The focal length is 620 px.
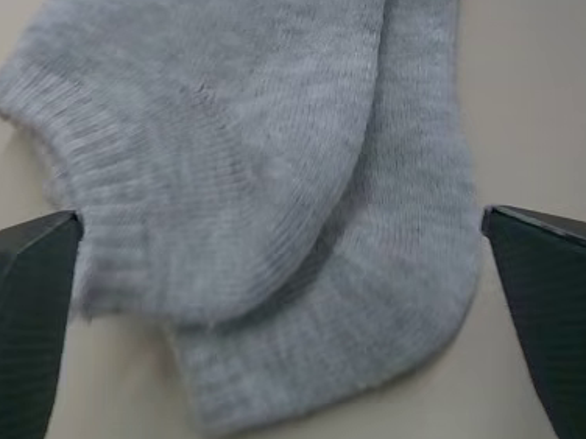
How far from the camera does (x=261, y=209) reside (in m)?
0.12

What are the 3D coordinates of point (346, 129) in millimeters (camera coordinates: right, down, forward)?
(10, -18, 123)

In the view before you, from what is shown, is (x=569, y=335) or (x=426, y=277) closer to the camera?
(x=569, y=335)

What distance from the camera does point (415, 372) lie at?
0.12 metres

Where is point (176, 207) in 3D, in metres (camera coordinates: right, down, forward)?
(-0.023, -0.002, 0.118)

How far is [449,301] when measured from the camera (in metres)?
0.12

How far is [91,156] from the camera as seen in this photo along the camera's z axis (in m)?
0.12

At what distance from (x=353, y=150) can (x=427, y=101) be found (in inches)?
1.01

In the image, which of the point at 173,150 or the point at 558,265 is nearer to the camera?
the point at 558,265

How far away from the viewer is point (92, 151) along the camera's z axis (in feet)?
0.38

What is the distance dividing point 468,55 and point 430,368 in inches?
2.78

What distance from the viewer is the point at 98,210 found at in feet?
0.37

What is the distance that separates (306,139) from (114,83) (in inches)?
1.67

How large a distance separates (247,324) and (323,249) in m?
0.02

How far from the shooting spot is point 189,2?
13.7 cm

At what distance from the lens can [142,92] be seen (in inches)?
5.00

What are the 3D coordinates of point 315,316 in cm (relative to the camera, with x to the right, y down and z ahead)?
(0.4, 1.9, 12.0)

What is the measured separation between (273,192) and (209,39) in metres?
0.04

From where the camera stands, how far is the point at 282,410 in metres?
0.12
